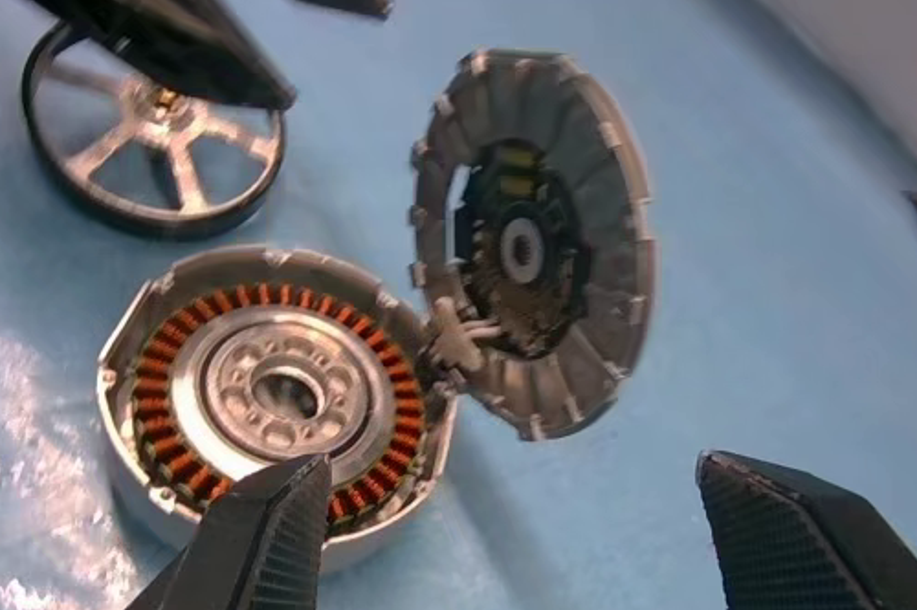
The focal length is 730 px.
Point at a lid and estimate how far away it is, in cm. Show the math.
Pixel: (534, 272)
Edge pixels: (532, 54), (532, 438)
Size in the image = 438 - 54 = 384 px
Actual size: about 9.1 cm
Depth = focal length * actual size / size in the image = 730 * 9.1 / 384 = 17.3 cm
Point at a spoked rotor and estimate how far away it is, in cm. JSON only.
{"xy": [171, 193], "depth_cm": 26.5}
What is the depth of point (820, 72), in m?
0.518
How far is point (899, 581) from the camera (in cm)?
6.9
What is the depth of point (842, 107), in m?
0.497
